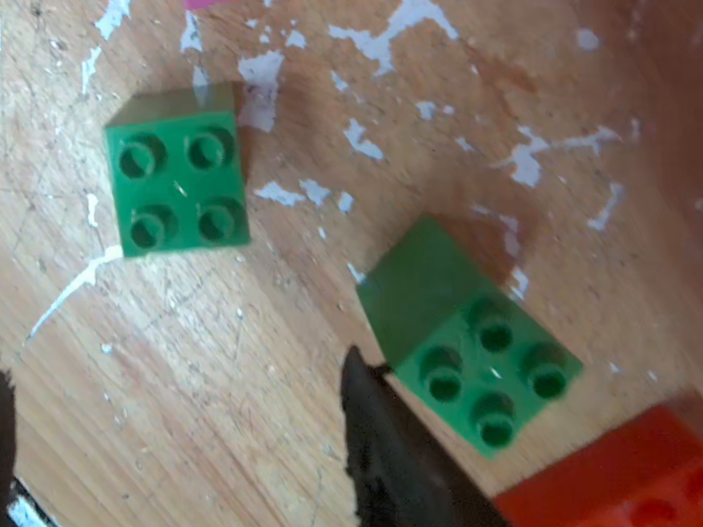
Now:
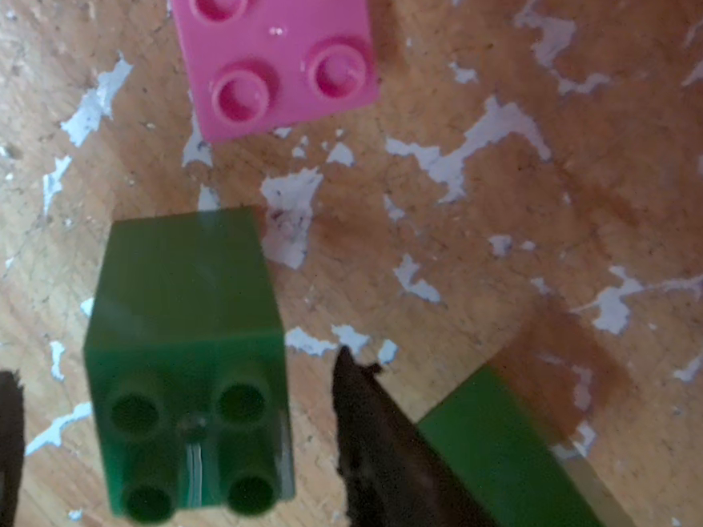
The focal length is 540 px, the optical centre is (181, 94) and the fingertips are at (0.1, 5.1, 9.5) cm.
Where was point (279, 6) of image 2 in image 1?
out of view
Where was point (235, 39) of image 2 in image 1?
out of view
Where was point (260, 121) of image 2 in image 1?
out of view
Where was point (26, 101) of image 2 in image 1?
[71, 7]
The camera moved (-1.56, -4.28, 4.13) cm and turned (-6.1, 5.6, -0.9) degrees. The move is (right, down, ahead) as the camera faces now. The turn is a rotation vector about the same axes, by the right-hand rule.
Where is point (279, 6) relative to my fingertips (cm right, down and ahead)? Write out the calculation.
Match in image 1: out of view, so can't triangulate
Depth by eye: about 8.8 cm
Right of the camera = (x - centre x) * depth / focal length = (279 - 181) * 8.8 / 540 = 1.6 cm
Down from the camera = (y - centre y) * depth / focal length = (6 - 94) * 8.8 / 540 = -1.4 cm
Offset = (right, down, depth) - fingertips = (1.6, -1.4, 8.8) - (0.1, 5.1, 9.5) = (1.5, -6.5, -0.7) cm
Between the fingers? no
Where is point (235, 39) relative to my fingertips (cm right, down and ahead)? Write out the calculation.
Match in image 1: out of view, so can't triangulate
Depth by eye: about 8.9 cm
Right of the camera = (x - centre x) * depth / focal length = (235 - 181) * 8.9 / 540 = 0.9 cm
Down from the camera = (y - centre y) * depth / focal length = (39 - 94) * 8.9 / 540 = -0.9 cm
Offset = (right, down, depth) - fingertips = (0.9, -0.9, 8.9) - (0.1, 5.1, 9.5) = (0.8, -6.0, -0.6) cm
Between the fingers? no
